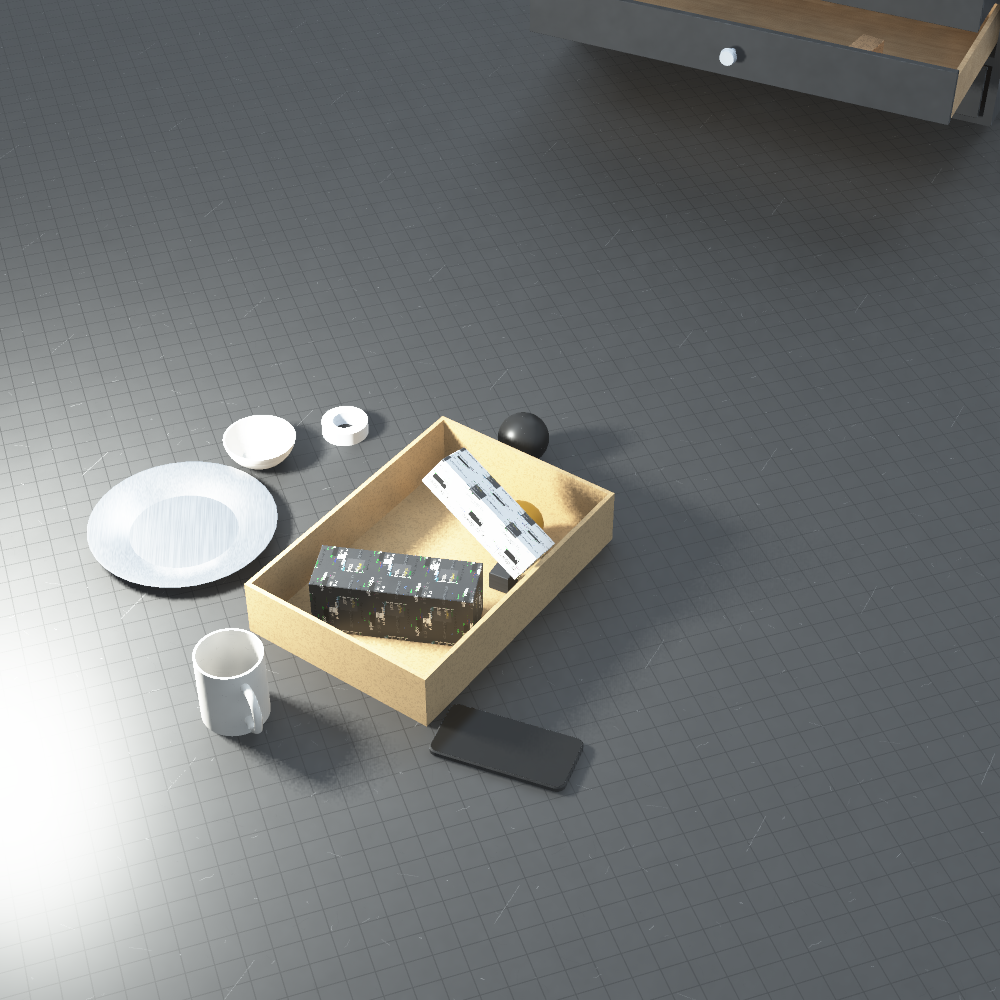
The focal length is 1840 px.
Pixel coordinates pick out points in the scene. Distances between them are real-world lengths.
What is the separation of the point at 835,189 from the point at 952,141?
25.8cm

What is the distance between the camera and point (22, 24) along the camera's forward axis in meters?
3.321

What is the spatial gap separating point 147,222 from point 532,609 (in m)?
1.040

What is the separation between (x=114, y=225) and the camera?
2.819 meters

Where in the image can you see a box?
[488,512]

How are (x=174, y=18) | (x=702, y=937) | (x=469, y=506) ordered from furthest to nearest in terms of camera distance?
(x=174, y=18)
(x=469, y=506)
(x=702, y=937)

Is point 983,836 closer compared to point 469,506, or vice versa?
point 983,836

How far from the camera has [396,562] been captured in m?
2.134

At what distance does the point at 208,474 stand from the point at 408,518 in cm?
26.8

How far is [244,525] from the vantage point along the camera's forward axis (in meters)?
2.290

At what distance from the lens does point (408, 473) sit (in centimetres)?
231.7

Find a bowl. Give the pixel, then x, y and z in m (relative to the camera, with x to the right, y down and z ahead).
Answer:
(259,441), at (-0.315, -0.077, 2.415)

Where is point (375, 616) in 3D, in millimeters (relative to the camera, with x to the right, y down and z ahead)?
(-144, 134, 2124)

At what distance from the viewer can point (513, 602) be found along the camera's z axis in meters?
2.110

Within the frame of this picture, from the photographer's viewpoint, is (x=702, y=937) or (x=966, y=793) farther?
(x=966, y=793)

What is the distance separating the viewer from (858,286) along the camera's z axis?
2.694m

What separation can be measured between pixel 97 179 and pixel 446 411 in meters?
0.820

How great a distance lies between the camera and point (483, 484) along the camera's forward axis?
85.50 inches

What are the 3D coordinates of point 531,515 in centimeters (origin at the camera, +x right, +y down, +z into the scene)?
(3.8, 1.9, 222.3)
